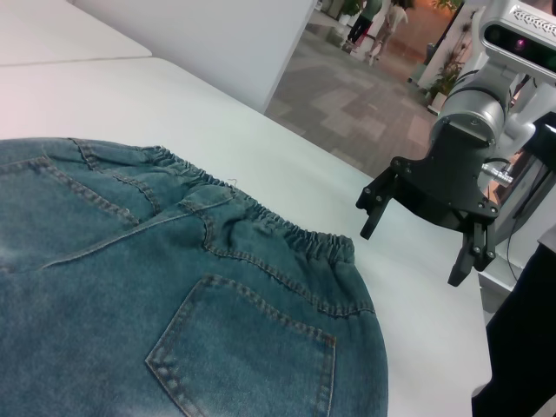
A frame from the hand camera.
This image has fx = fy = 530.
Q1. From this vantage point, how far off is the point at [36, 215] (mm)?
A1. The depth is 370 millimetres.

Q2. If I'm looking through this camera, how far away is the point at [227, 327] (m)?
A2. Maybe 0.343 metres.

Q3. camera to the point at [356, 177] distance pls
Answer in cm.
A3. I'd say 83.8 centimetres.

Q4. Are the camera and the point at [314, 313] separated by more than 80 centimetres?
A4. no

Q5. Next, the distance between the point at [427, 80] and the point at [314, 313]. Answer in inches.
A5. It comes to 255.1 inches.

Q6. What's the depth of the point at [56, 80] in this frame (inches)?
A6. Estimated at 25.3 inches.

